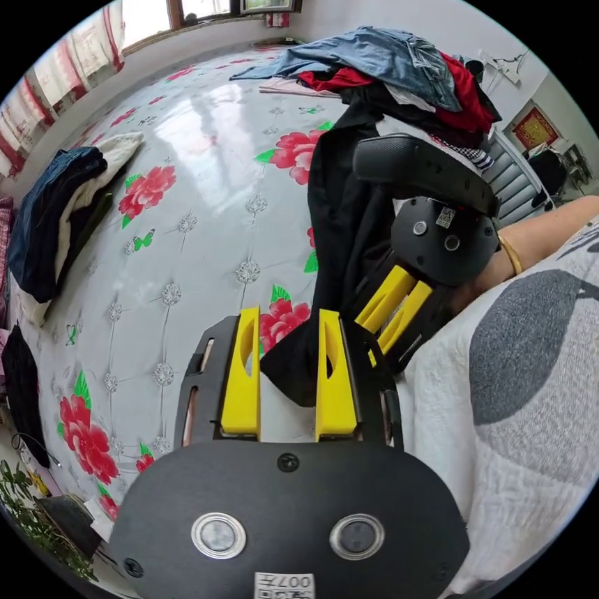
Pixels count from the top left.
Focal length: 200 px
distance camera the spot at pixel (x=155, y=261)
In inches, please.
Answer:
Looks like 10.7 in.
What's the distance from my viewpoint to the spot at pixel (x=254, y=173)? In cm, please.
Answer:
Maybe 32.1 cm.
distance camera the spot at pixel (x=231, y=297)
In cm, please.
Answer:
That's 26.6 cm.
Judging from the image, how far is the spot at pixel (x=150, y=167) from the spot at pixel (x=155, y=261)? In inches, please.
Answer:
It's about 11.3 in.
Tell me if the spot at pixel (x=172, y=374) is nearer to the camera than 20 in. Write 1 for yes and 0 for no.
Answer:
1
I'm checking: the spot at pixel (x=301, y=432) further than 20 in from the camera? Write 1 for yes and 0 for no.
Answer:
0
